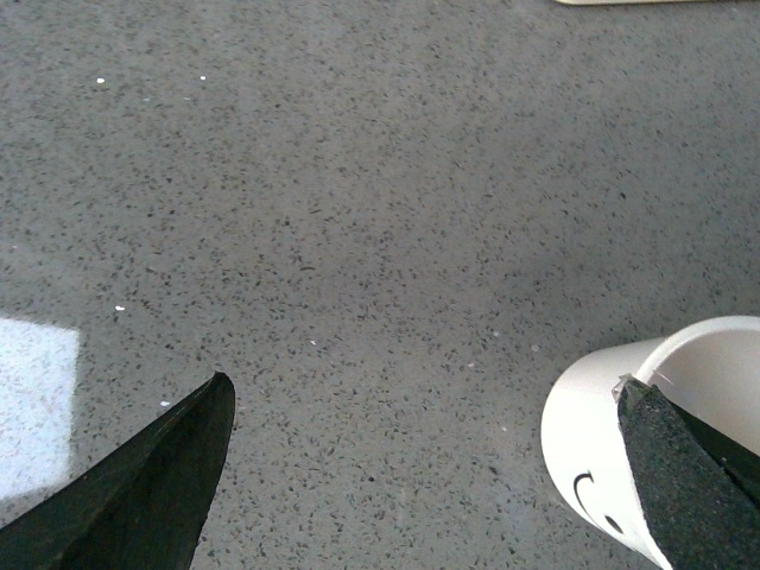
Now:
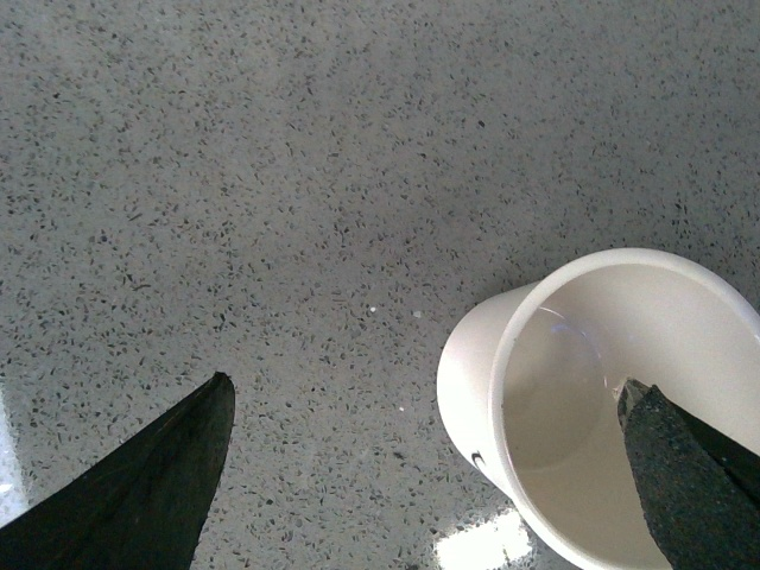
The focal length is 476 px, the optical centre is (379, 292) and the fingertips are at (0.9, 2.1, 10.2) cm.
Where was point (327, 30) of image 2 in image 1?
[502, 93]
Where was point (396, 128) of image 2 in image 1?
[545, 184]
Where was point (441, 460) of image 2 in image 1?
[531, 486]
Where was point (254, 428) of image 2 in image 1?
[372, 411]
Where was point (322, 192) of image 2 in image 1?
[472, 225]
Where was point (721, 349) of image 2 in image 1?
out of view
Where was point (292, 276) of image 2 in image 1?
[431, 288]
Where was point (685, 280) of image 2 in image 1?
out of view
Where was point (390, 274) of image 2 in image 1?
[517, 307]
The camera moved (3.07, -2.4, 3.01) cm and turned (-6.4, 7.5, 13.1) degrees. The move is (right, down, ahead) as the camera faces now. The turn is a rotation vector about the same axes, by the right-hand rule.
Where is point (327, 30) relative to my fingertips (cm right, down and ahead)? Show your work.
In image 1: (502, 93)
Lens distortion: small
With the camera's turn undone = (502, 93) rotated by (6.4, -7.5, -13.1) degrees = (387, 15)
Disparity in x = 387 - 327 = 60 px
Pixels from centre = 387 - 379 = 8 px
Depth = (focal length * move right - pixels from centre * move ahead) / disparity = (476 * 3.07 - 8 * 3.01) / 60 = (1461.32 - 24.08) / 60 = 1437.24 / 60 = 24.0 cm
Right of the camera ~ -2.6 cm
Down from the camera ~ -13.4 cm
From the fingertips = (right, down, depth) - fingertips = (-2.6, -13.4, 24.0) - (0.9, 2.1, 10.2) = (-3.5, -15.5, 13.8) cm
If I closed now, would that point be between the fingertips? no
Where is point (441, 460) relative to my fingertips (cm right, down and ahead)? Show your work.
In image 1: (531, 486)
Lens distortion: small
With the camera's turn undone = (531, 486) rotated by (6.4, -7.5, -13.1) degrees = (492, 392)
Disparity in y = 392 - 460 = -68 px
Pixels from centre = 392 - 292 = 100 px
Depth = (focal length * move down - pixels from centre * move ahead) / disparity = (476 * (-2.4) - 100 * 3.01) / (-68) = (-1142.4 - 301) / (-68) = -1443.4 / (-68) = 21.2 cm
Right of the camera = (x - centre x) * depth / focal length = (441 - 379) * 21.2 / 476 = 2.8 cm
Down from the camera = (y - centre y) * depth / focal length = (460 - 292) * 21.2 / 476 = 7.5 cm
From the fingertips = (right, down, depth) - fingertips = (2.8, 7.5, 21.2) - (0.9, 2.1, 10.2) = (1.9, 5.4, 11.0) cm
If I closed now, would that point be between the fingertips? no
